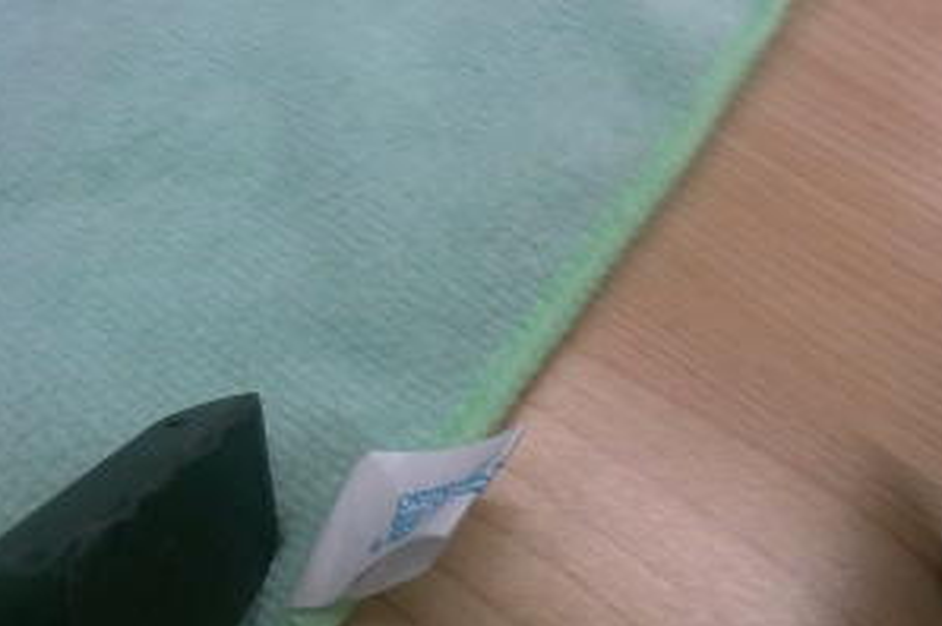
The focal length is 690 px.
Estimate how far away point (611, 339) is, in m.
0.112
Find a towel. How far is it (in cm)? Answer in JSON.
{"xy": [301, 200], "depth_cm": 12.1}
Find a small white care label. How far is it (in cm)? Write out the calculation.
Location: (409, 494)
Edge pixels: (347, 475), (443, 543)
Size in pixels = sqrt((443 - 347)^2 + (543 - 475)^2) = 118 px
Physical size ≈ 1.5 cm
Distance = focal length * physical size / size in pixels = 690 * 1.5 / 118 = 8.8 cm
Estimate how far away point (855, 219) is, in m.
0.122
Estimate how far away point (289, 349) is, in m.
0.110
